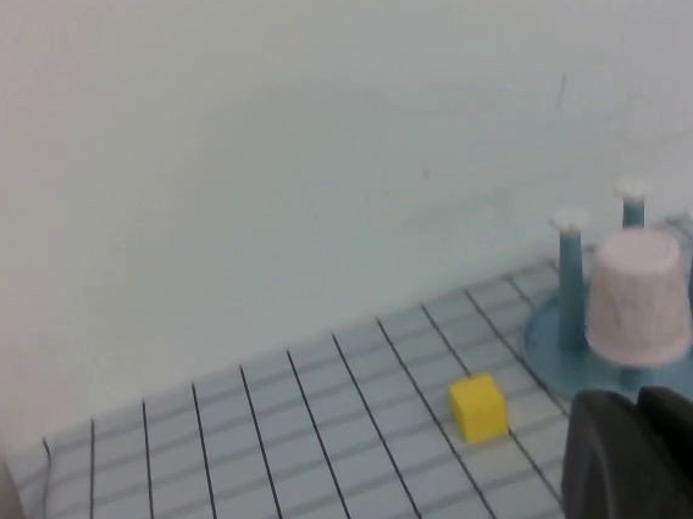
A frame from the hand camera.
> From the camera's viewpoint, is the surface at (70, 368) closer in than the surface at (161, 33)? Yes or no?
No
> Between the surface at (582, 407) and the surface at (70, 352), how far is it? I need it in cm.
69.3
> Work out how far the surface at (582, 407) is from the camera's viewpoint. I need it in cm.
11.1
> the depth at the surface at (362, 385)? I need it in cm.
74.0
